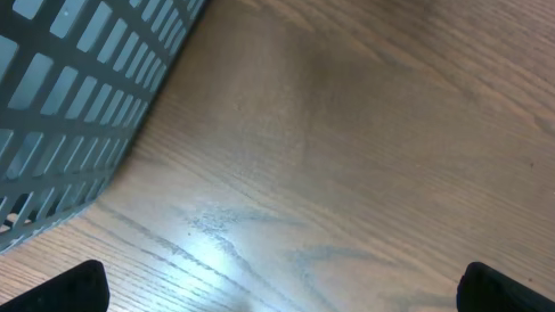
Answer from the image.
Query: How far does the surface at x=423, y=122 lie from the point of view of this shot?
Result: 14.7 in
Query: From the surface at x=79, y=138, how far is the surface at x=288, y=49?
Result: 8.6 in
Query: Does the surface at x=120, y=159 fall at a range of less than 20 in from the camera?
Result: Yes
Query: how far away is the surface at x=181, y=195 from the camera in this shot
Result: 14.7 in
Query: i need the depth for the surface at x=288, y=49
Result: 14.8 in
Query: How far into the scene is the surface at x=408, y=113, counting from the camera?
Result: 14.8 in
